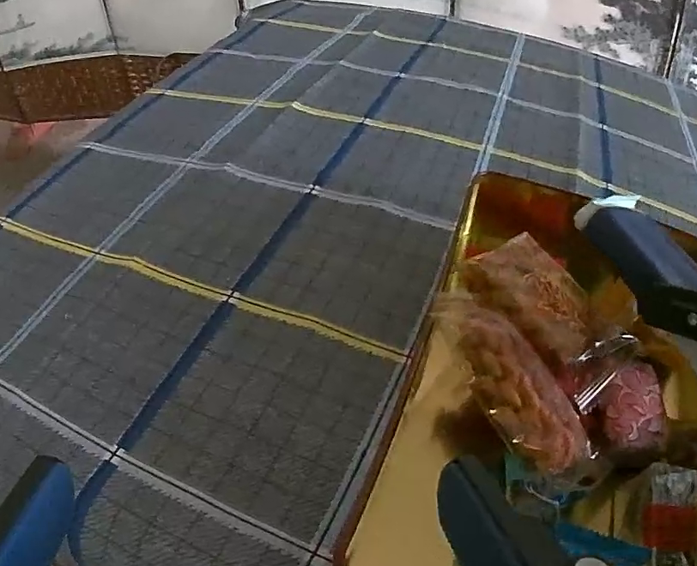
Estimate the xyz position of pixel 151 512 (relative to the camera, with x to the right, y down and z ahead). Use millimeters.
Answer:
(-82, 99, 201)

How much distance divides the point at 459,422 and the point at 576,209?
143mm

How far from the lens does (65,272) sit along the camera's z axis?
30.3 cm

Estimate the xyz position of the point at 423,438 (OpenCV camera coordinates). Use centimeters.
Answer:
(3.6, 7.0, 23.4)

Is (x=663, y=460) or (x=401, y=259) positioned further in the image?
(x=401, y=259)

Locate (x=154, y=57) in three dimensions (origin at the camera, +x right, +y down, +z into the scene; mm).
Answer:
(-536, -672, 1367)

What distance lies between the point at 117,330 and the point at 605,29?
1.114m

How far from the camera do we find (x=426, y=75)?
0.506 m

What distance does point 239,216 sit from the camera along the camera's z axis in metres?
0.341

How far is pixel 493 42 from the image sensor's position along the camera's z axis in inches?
23.39

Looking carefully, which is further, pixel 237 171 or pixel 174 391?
pixel 237 171

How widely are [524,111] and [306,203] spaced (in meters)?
0.248

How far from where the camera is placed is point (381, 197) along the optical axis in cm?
35.7

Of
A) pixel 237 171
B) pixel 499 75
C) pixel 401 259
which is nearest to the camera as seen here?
pixel 401 259

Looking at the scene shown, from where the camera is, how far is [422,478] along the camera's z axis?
0.221m

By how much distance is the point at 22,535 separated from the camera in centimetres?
7.0

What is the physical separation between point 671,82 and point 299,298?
609 millimetres

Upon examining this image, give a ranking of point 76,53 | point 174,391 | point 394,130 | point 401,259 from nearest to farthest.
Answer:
point 174,391 → point 401,259 → point 394,130 → point 76,53

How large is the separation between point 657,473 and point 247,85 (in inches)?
18.23

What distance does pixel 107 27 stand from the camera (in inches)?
52.79

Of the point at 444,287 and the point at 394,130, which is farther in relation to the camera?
the point at 394,130

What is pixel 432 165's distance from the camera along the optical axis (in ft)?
1.270

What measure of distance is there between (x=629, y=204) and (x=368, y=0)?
1046 mm
